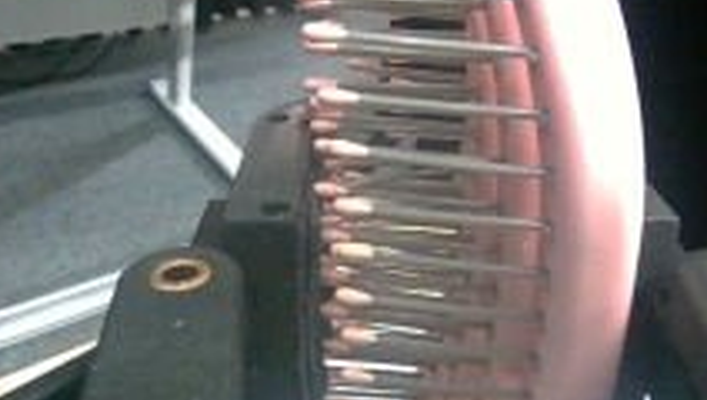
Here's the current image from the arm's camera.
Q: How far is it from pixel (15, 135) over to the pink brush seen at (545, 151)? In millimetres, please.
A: 1846
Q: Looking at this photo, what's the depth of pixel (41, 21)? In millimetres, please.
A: 1584
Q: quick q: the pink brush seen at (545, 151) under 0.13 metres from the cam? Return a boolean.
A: True
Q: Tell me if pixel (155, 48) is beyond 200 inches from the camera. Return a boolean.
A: False
